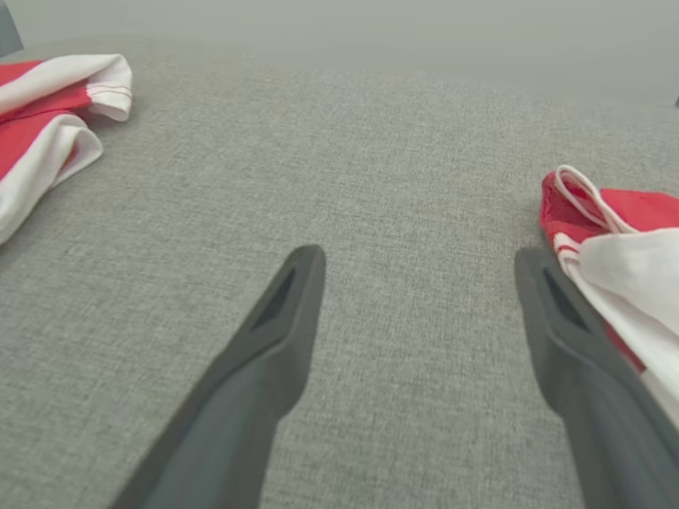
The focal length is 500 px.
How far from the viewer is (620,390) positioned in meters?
0.064

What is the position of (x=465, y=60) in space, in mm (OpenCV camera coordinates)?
(160, -250, 613)

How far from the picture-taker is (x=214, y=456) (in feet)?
0.241

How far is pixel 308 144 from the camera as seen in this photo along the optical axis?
10.28 inches

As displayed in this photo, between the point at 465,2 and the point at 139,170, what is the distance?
1.571 ft

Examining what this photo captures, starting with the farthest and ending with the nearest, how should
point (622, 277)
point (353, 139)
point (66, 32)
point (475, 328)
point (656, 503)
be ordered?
point (66, 32) > point (353, 139) > point (475, 328) > point (622, 277) > point (656, 503)

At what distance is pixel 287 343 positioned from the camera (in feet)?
0.288

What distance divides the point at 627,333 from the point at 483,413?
0.159 feet

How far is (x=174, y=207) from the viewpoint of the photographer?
0.741 feet

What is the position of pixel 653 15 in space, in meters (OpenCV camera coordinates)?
(0.357, -0.275, 0.502)

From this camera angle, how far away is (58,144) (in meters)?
0.236

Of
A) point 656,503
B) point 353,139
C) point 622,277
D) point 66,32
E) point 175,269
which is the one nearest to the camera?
point 656,503

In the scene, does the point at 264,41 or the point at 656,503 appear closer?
the point at 656,503

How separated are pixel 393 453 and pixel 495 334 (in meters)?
0.053

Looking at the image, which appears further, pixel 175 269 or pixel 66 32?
pixel 66 32

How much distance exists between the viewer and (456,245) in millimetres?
200

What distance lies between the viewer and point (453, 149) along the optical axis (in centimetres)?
25.7

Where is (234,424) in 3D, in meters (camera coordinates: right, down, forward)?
(-0.015, 0.024, 0.077)

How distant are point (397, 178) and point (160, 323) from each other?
0.385ft

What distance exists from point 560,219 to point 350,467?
0.118 meters

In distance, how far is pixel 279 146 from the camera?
0.852 feet
